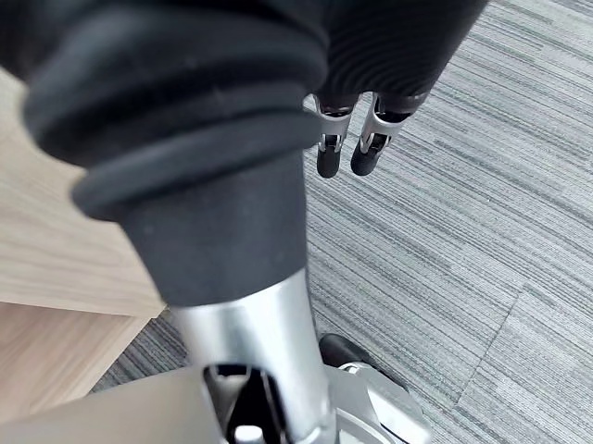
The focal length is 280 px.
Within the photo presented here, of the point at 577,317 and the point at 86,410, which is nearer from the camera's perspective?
the point at 86,410

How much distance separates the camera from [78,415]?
99 millimetres

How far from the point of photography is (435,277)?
0.626 metres

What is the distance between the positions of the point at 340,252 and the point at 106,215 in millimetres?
618

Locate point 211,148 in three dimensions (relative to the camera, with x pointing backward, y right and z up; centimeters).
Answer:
(-5.4, -1.5, 1.6)

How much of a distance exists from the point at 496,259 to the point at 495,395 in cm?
28.0

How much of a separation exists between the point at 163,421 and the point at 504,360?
0.707 metres

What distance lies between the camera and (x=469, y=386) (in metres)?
0.557

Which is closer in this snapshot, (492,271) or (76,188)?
(76,188)

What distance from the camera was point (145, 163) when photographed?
0.054 metres

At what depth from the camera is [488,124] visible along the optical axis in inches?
29.18

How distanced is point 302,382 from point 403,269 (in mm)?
628

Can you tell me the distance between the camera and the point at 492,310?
597 millimetres

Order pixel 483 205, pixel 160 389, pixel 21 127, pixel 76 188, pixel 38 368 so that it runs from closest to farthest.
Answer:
pixel 76 188 → pixel 160 389 → pixel 21 127 → pixel 38 368 → pixel 483 205

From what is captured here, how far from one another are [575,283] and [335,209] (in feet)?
1.781

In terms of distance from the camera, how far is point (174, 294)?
0.210 feet

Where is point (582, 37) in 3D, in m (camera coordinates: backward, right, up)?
(-0.812, 0.897, 0.598)

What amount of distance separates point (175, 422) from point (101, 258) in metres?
0.376

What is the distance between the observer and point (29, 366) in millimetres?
546

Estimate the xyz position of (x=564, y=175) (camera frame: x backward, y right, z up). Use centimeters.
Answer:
(-68.0, 68.0, 14.2)

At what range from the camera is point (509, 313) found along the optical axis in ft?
1.945

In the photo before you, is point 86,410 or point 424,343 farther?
point 424,343

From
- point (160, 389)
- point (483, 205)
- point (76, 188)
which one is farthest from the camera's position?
point (483, 205)
